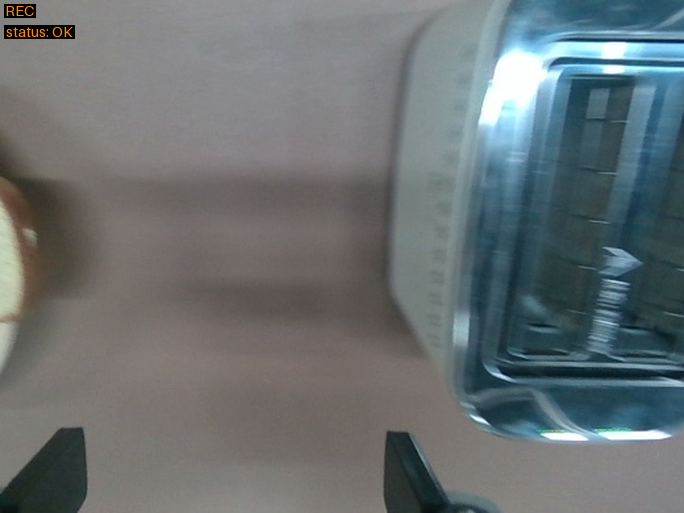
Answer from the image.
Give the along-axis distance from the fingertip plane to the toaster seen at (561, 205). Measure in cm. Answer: 9.0 cm
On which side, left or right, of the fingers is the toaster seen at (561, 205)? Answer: Right
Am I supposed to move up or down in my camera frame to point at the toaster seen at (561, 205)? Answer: Up
